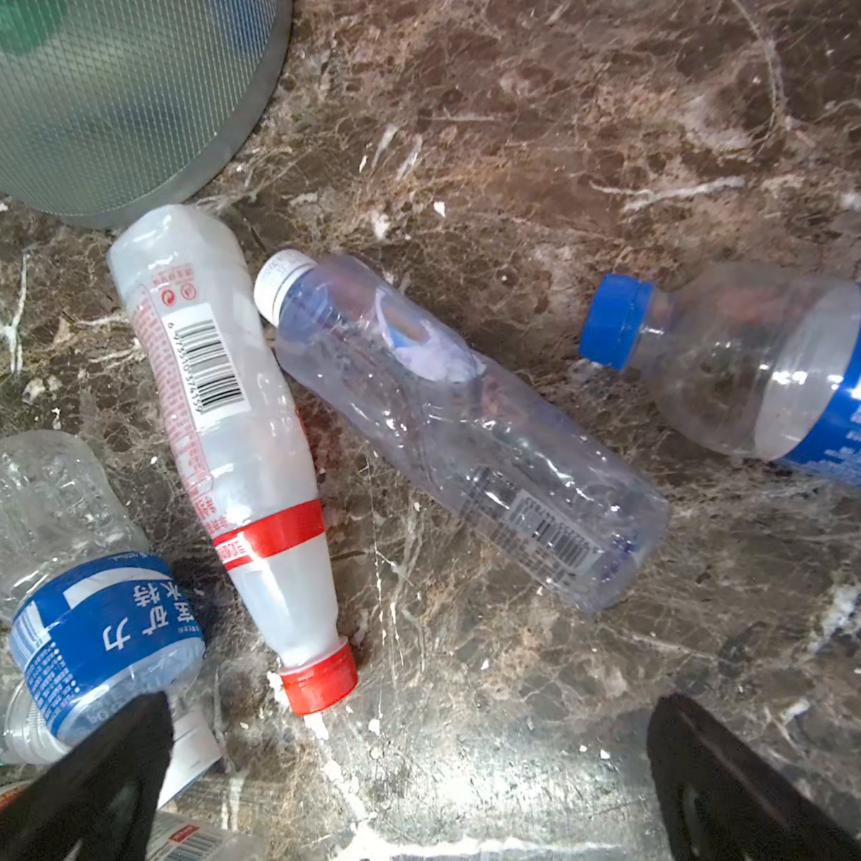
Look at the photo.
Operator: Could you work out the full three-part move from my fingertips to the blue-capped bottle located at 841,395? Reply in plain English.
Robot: Using the gripper's own axes, the move from the fingertips to the blue-capped bottle located at 841,395 is 125 millimeters right, 38 millimeters up and 65 millimeters forward.
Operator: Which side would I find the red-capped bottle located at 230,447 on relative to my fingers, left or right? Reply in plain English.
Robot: With respect to the fingers, the red-capped bottle located at 230,447 is located on the left.
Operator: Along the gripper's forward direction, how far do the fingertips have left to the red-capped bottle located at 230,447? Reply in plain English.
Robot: The fingertips would draw level with the red-capped bottle located at 230,447 after a forward move of 107 millimeters.
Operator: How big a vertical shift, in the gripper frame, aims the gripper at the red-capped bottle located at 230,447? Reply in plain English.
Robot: The gripper-frame vertical offset from the gripper line to the red-capped bottle located at 230,447 comes out to 3 millimeters up.
